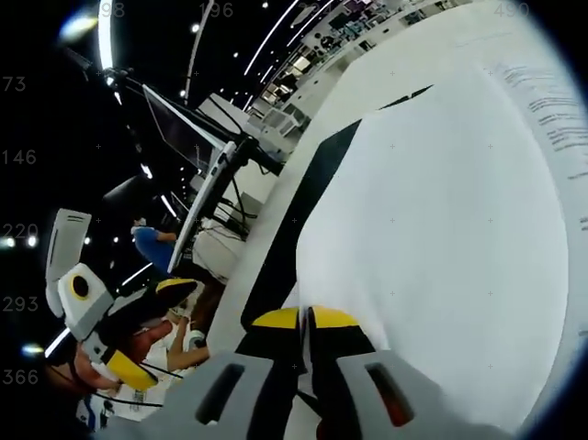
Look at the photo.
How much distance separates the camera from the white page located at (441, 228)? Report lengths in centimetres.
It's about 8.5 cm away.

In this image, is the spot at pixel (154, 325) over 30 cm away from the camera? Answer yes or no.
No.

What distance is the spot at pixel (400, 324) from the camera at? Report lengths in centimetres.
I'd estimate 7.7 cm.

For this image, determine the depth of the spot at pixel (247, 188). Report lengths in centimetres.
It's roughly 185.8 cm from the lens.

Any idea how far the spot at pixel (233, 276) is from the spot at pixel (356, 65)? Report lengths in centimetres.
Somewhere around 81.1 cm.

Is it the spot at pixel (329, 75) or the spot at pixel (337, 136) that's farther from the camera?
It would be the spot at pixel (329, 75).

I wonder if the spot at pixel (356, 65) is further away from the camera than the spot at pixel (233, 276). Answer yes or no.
Yes.

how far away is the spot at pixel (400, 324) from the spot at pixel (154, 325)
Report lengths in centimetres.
Around 23.7 cm, point to point.

